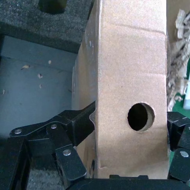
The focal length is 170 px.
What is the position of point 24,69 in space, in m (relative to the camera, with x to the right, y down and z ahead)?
(-0.147, -0.052, 0.375)

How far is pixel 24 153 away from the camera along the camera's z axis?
9.4cm

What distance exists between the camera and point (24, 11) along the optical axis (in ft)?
0.952

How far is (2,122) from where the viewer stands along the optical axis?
375mm

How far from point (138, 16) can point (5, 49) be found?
0.317m

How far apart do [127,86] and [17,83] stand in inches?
12.49

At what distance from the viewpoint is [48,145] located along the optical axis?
10.4cm

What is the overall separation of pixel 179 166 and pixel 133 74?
6.4 centimetres

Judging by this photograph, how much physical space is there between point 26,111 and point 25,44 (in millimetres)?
138

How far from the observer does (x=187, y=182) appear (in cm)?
6.9

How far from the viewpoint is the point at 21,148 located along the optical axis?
0.093 metres

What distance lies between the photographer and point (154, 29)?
0.396 feet

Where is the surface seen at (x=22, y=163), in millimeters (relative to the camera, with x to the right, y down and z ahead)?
(-36, 34, 89)

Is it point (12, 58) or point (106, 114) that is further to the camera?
point (12, 58)

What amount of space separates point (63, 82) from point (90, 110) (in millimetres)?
271

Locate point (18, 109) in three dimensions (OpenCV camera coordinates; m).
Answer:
(-0.161, 0.031, 0.378)

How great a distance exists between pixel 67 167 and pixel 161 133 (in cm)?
7.2

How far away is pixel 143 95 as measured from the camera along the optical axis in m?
0.117

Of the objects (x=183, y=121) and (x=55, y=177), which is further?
(x=55, y=177)

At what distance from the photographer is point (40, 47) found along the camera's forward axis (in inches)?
14.37
